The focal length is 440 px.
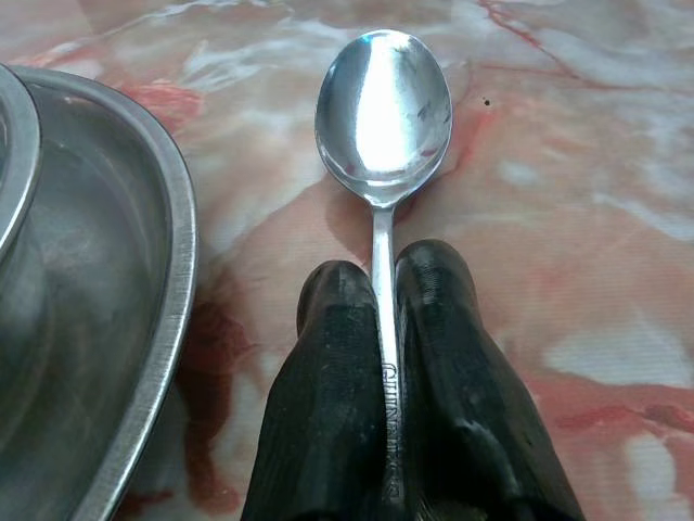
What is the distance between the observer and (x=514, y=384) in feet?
0.205

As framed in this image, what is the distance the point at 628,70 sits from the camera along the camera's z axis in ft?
0.607

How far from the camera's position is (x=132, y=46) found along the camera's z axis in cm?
21.6

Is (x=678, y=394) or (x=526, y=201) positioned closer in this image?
(x=678, y=394)

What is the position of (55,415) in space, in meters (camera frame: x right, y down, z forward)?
(-0.072, 0.039, 0.105)

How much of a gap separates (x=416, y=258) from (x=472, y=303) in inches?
0.77

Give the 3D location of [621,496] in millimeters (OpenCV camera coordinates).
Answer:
(55, 49, 88)

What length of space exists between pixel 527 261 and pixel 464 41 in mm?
130

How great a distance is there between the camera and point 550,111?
169mm

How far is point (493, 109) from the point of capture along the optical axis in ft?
0.561

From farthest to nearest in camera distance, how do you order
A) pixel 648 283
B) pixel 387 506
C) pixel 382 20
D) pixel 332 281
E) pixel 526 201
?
pixel 382 20
pixel 526 201
pixel 648 283
pixel 332 281
pixel 387 506

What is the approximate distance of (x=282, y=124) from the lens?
6.69 inches

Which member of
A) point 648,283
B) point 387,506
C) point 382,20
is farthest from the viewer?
point 382,20

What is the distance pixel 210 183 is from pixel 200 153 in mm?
18

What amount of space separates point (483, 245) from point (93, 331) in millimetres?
111

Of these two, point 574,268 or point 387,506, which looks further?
point 574,268

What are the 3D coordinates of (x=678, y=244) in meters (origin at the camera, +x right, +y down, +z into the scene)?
(0.096, -0.003, 0.127)

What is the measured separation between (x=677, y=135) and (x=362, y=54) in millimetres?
118

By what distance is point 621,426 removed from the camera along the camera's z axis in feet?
0.317

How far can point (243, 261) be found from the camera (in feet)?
0.423

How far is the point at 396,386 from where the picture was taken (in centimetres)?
8.0

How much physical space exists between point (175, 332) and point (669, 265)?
0.427ft

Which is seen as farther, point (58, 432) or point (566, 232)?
point (566, 232)
